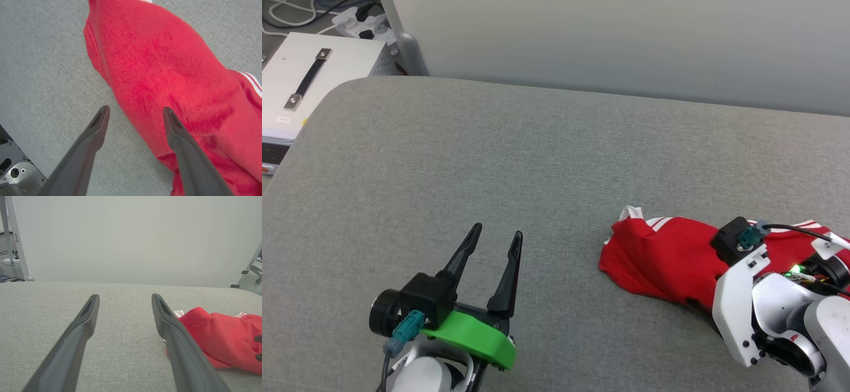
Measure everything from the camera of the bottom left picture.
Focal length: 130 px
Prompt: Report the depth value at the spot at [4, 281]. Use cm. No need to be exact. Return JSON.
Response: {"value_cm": 99}

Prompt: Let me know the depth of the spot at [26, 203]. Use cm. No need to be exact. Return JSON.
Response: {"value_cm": 48}

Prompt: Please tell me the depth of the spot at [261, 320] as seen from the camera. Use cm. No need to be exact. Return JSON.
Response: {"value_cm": 31}

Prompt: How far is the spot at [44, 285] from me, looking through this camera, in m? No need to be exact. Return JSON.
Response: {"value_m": 0.39}

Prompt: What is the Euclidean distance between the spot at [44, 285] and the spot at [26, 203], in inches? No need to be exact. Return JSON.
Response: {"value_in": 15}

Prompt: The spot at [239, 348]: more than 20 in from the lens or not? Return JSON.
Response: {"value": false}

